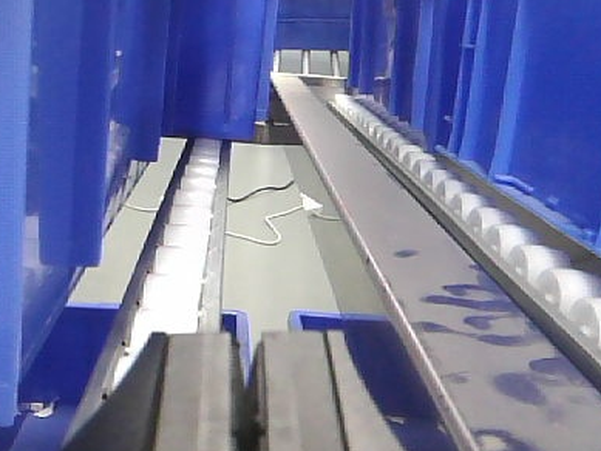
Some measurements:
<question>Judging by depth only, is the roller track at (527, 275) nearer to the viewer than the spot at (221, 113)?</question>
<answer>yes</answer>
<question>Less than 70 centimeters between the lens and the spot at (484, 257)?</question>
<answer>yes</answer>
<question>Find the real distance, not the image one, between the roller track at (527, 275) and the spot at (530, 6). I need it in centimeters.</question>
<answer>about 16.5 centimeters</answer>
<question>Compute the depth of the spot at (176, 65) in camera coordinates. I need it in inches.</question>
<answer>about 22.5 inches</answer>
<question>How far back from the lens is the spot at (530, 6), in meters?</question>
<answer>about 0.453 meters</answer>
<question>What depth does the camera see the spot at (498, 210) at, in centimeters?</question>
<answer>about 47.6 centimeters</answer>
